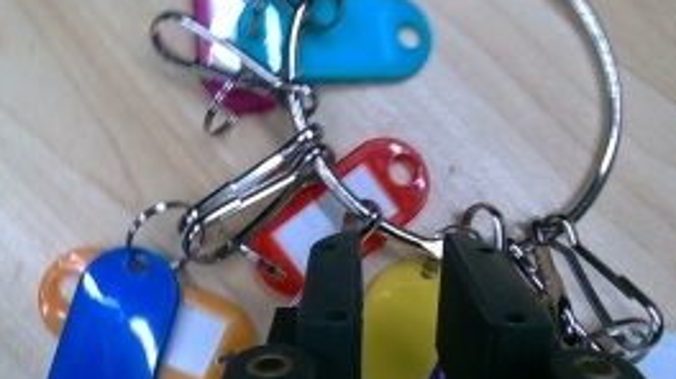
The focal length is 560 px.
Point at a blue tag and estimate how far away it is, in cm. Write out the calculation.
Position in the image: (119, 318)
Endpoints: (63, 335), (156, 363)
Span in the image = √((156 − 63)² + (363 − 335)²) = 97 px
Physical span ≈ 2.0 cm
Distance = focal length × physical span ÷ span in the image = 560 × 2.0 ÷ 97 = 11.5 cm
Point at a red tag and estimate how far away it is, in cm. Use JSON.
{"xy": [385, 170], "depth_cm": 13.4}
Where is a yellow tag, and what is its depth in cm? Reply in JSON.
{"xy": [403, 293], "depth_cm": 11.4}
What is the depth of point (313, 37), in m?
0.13
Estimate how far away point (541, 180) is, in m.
0.15
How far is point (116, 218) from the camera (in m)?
0.13
